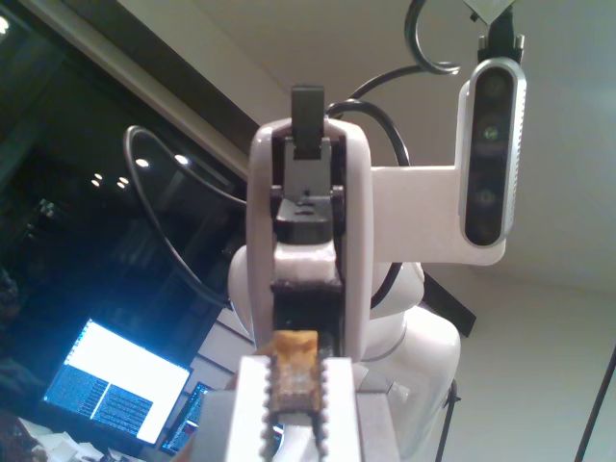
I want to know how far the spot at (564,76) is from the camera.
6.5 feet
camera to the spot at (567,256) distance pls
10.0 feet
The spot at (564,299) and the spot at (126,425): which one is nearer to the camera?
the spot at (126,425)
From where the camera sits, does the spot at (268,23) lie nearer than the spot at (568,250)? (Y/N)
Y
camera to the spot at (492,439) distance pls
10.1 feet
